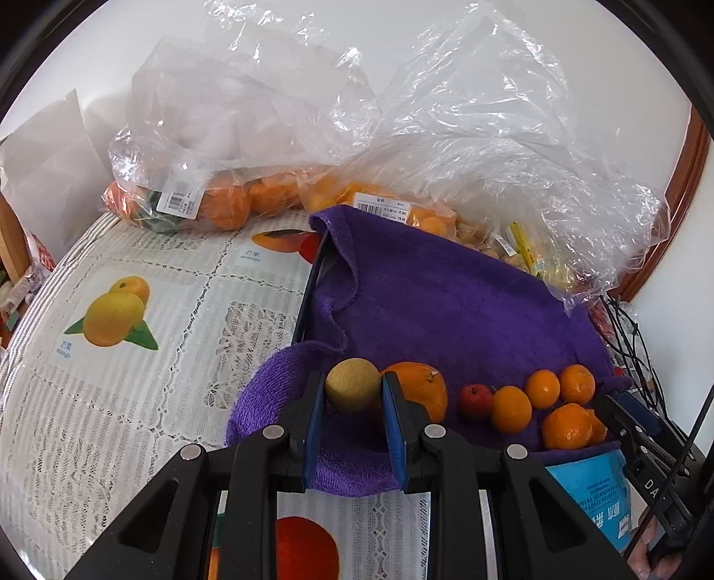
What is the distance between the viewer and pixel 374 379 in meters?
0.111

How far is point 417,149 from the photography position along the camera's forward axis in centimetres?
19.2

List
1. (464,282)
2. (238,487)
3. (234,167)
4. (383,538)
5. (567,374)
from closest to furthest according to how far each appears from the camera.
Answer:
(238,487), (383,538), (234,167), (567,374), (464,282)

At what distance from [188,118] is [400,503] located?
0.274 meters

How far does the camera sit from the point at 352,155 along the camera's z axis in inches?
5.23

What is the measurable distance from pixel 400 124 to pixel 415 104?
18mm

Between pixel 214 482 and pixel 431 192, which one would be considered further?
pixel 431 192

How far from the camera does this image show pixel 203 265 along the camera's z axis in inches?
7.55

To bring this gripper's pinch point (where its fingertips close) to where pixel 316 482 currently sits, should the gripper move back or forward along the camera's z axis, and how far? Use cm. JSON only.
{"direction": "back", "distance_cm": 2.3}

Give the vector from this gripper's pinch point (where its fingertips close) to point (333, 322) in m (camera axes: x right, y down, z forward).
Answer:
(-0.010, -0.028, 0.024)

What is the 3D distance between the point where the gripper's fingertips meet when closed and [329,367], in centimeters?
2.5

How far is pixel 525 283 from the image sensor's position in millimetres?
269

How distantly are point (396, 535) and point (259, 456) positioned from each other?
10.2 cm

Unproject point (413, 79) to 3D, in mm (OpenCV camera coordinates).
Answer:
(41, -157, 133)

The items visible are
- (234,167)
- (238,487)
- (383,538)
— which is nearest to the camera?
(238,487)

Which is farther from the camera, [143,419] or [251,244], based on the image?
[251,244]

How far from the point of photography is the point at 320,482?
0.106 metres

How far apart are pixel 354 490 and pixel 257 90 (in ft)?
0.741

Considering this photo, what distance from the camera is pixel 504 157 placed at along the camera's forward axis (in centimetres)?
18.8

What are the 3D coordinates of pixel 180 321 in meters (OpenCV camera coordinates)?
(-0.113, 0.008, 0.156)

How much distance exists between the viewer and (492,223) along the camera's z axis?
0.266m

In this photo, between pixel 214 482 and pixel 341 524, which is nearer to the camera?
pixel 214 482

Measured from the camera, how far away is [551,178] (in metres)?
0.182

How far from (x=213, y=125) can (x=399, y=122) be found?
120mm

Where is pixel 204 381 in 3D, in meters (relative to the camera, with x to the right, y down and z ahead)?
(-0.084, 0.041, 0.137)

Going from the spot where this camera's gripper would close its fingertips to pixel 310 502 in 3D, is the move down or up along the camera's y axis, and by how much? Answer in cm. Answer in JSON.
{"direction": "down", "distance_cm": 6.1}
